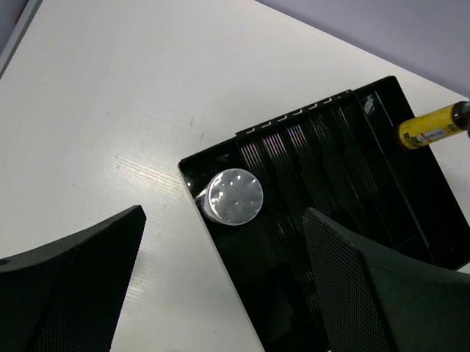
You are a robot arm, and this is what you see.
**Question:** how far is the black tray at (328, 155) away from the gripper tips
[A] 0.364 m
[B] 0.552 m
**Answer:** A

**Question:** Is the bottle at (448, 121) at a distance of less than 0.58 m from the tips of the gripper fingers?
[A] No
[B] Yes
**Answer:** B

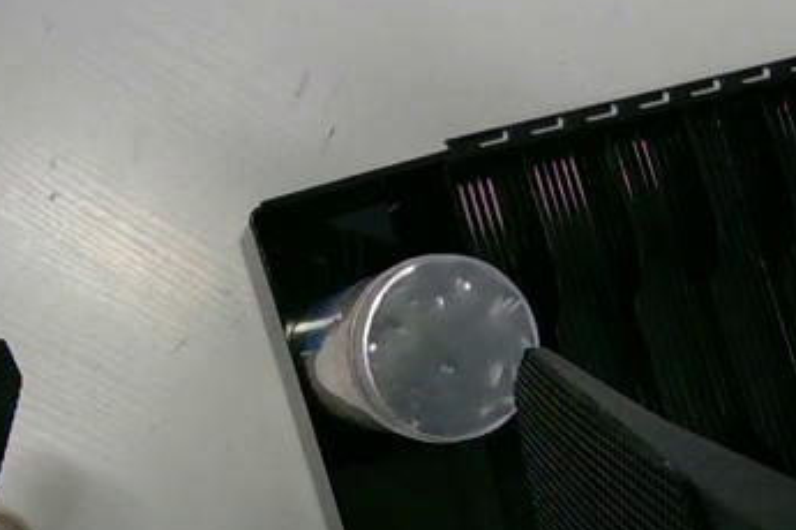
**Question:** how far is the black tray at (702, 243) away from the gripper tips
[A] 0.179 m
[B] 0.361 m
**Answer:** B

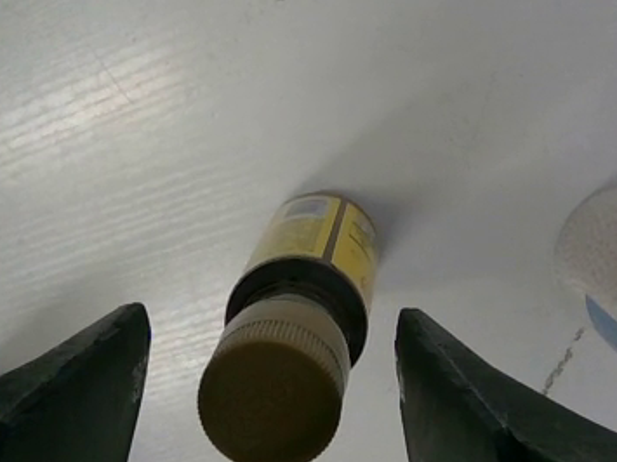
**Question:** how far is the tan cap away from the gripper tips
[A] 0.010 m
[B] 0.021 m
**Answer:** B

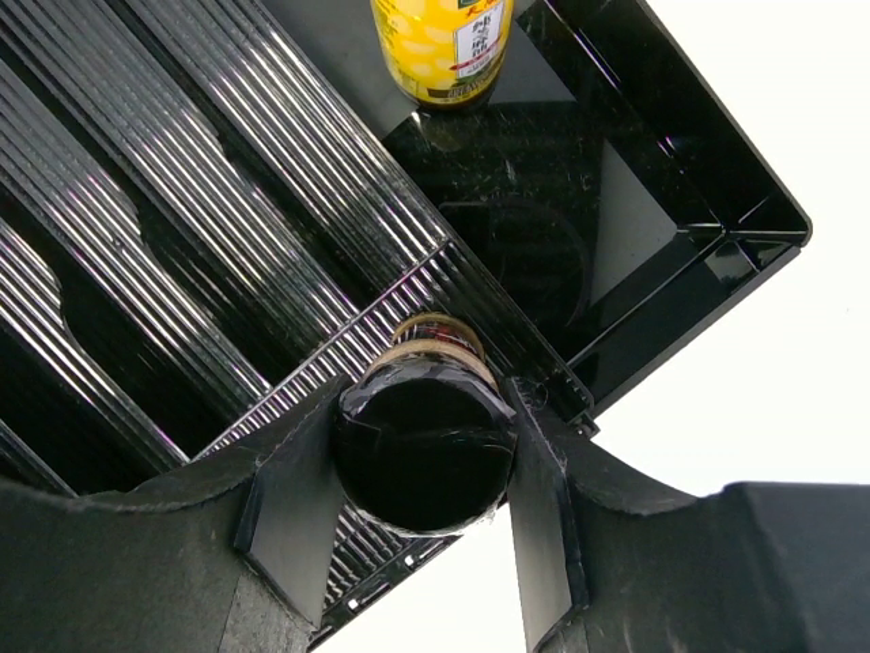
**Question:** how far is the small bottle at (424, 441) away from the gripper tips
[A] 0.059 m
[B] 0.033 m
**Answer:** B

